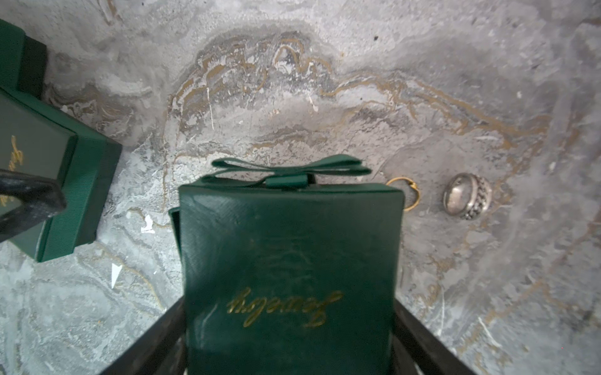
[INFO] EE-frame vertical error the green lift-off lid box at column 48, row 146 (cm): 5.0 up
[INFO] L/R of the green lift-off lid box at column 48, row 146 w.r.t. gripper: left
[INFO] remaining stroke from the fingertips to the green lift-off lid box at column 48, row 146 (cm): 6.3
